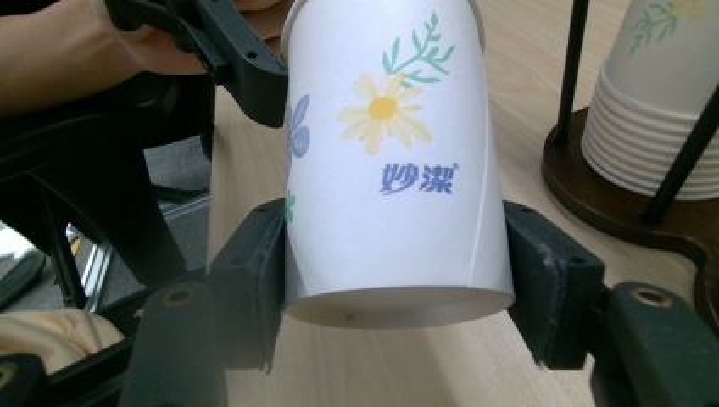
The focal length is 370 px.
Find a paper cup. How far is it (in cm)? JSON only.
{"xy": [397, 256], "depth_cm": 6.0}
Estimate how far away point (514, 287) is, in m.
0.080
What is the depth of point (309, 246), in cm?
6.6
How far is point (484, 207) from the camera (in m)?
0.068
